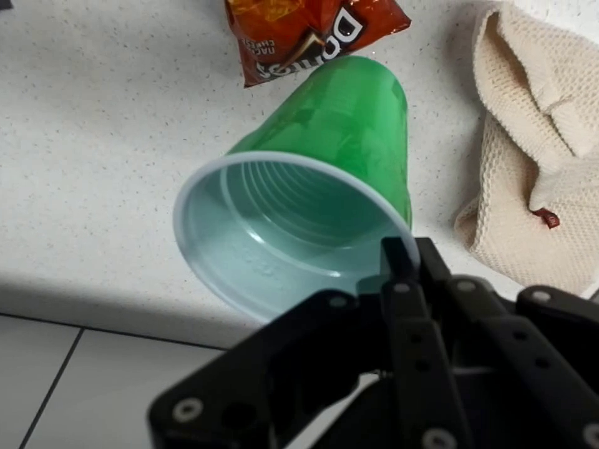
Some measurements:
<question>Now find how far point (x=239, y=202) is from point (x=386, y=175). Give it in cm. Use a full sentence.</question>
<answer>Point (x=386, y=175) and point (x=239, y=202) sit about 7.2 cm from each other.</answer>
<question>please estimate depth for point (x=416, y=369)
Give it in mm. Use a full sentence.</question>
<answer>The distance from the camera to point (x=416, y=369) is 87 mm.</answer>
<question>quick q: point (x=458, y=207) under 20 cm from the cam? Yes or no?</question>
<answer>no</answer>
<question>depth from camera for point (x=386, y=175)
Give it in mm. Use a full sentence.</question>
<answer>Point (x=386, y=175) is at a depth of 138 mm.</answer>
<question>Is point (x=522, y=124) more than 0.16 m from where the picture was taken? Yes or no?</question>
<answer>yes</answer>
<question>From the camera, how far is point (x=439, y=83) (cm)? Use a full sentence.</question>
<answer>From where the picture was taken, point (x=439, y=83) is about 36.6 cm away.</answer>
